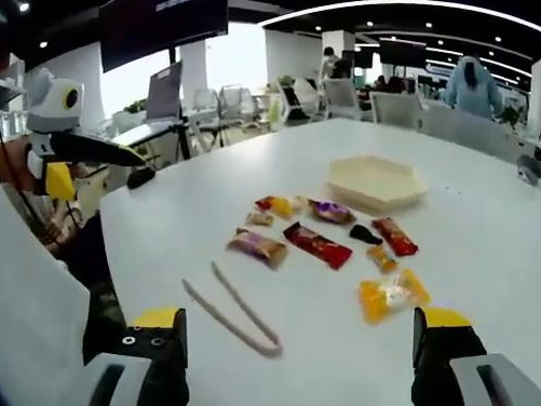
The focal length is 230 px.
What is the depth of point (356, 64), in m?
3.309
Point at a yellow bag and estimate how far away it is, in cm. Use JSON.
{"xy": [390, 293], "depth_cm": 21.6}
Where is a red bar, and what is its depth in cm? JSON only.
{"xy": [318, 244], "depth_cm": 29.4}
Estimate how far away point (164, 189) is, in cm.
47.8
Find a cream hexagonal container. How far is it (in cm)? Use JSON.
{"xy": [377, 181], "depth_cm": 47.3}
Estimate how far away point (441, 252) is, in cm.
28.4
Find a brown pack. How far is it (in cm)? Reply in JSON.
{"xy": [256, 247], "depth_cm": 28.6}
